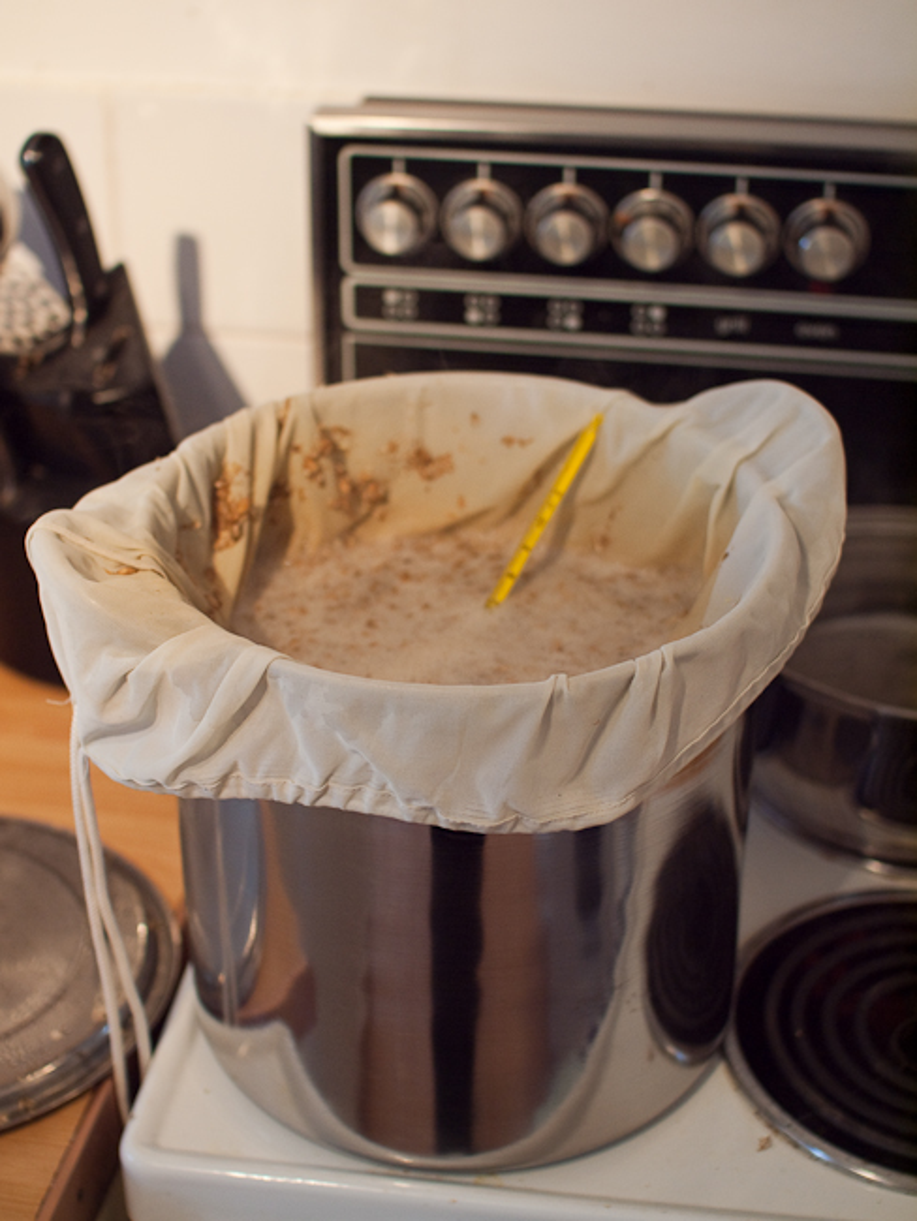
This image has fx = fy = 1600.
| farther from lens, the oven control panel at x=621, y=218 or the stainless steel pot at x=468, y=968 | The oven control panel |
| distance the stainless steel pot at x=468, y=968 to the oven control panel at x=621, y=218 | 60.7 centimetres |
